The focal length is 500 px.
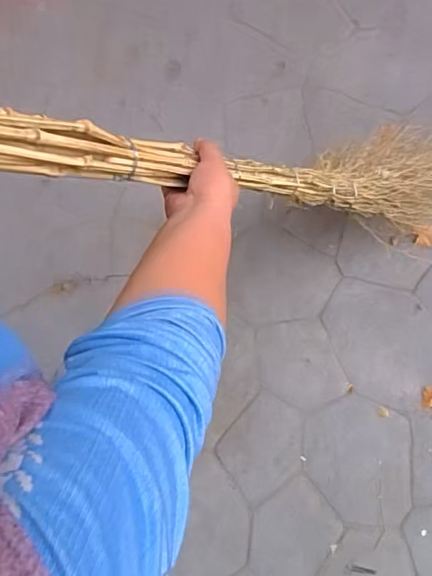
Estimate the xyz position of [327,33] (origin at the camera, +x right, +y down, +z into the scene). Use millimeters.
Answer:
(360, -771, 1581)

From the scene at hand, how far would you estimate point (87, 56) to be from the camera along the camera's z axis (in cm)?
160.8

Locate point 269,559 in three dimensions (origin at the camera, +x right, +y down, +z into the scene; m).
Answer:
(0.140, 0.668, 1.155)

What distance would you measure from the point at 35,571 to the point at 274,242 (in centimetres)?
125.8

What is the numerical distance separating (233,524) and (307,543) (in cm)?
18.9

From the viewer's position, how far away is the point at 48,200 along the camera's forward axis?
145.5 cm

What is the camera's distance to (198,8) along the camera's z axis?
1.668 m

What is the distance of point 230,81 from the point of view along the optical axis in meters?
1.539

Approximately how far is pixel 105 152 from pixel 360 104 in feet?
4.046

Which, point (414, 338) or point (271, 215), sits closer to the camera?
point (414, 338)

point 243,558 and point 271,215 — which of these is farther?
point 271,215

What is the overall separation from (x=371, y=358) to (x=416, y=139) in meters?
0.594

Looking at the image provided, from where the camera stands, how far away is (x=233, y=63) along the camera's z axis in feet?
5.106

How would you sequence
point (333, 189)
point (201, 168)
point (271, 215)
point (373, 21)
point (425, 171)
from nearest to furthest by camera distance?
point (201, 168) → point (333, 189) → point (425, 171) → point (271, 215) → point (373, 21)

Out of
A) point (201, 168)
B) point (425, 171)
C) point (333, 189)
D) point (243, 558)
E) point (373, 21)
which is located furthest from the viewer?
point (373, 21)

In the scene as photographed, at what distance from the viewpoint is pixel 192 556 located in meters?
1.181

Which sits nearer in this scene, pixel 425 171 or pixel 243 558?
pixel 425 171

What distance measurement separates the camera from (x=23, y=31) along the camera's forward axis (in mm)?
1681

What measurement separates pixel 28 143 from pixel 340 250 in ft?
3.490

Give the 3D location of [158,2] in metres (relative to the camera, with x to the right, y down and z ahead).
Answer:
(-0.150, -0.838, 1.612)

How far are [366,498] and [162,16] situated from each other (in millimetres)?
1480

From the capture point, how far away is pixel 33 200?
1.451m

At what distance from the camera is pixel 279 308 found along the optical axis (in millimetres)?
1328
